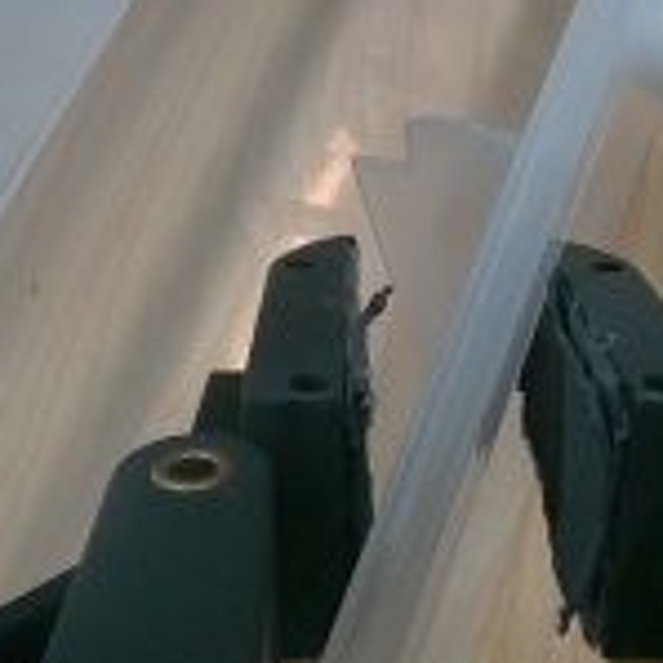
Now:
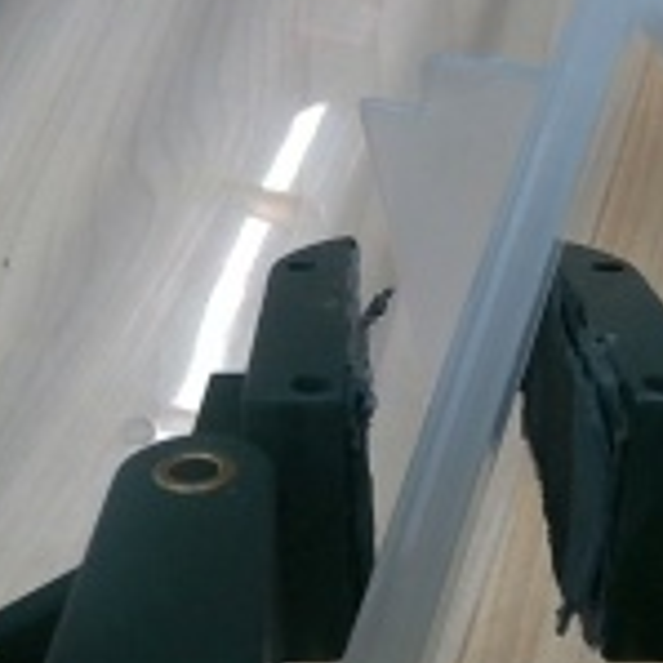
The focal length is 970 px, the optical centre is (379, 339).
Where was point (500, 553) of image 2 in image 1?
hidden
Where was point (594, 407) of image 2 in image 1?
on the gripper
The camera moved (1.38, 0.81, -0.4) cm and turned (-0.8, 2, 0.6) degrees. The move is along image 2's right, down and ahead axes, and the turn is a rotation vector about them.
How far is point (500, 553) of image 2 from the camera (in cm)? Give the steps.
Match in image 1: hidden, so can't triangulate
Estimated depth: about 16.8 cm
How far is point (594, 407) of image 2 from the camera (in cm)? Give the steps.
Match in image 1: it moves with the camera, so can't triangulate
Estimated depth: about 8.5 cm
